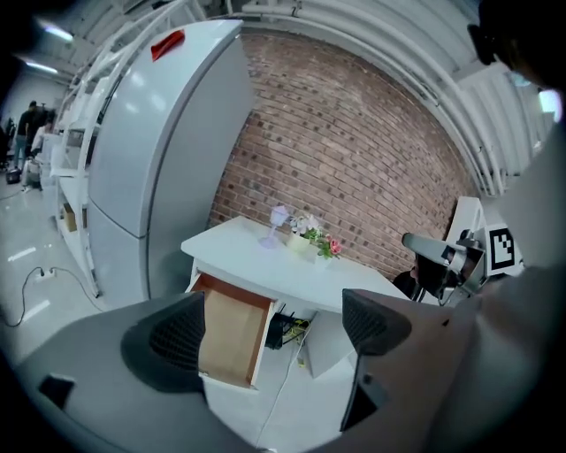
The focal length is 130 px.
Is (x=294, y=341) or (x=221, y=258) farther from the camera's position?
(x=294, y=341)

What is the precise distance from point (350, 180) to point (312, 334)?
1180mm

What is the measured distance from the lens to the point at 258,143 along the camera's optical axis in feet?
2.651

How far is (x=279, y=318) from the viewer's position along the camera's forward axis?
3.151 feet

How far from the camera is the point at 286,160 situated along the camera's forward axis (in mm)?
835

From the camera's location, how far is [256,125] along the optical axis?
0.781m

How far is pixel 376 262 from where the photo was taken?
3.316 feet

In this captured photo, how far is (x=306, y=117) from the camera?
77.0 centimetres

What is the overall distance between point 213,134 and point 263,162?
38.0 centimetres

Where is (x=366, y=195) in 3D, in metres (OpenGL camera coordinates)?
(0.633, 0.218, -0.890)

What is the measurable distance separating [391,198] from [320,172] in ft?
2.093

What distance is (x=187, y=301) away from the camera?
61 mm

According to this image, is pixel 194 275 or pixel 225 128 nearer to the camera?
pixel 194 275

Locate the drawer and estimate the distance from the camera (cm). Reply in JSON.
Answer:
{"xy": [232, 336], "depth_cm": 37.3}

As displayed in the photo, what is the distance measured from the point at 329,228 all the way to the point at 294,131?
72.2 centimetres

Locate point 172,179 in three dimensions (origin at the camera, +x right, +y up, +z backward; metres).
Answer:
(-0.398, 0.168, -0.394)

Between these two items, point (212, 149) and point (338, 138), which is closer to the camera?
point (212, 149)

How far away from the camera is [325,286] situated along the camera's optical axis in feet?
1.482
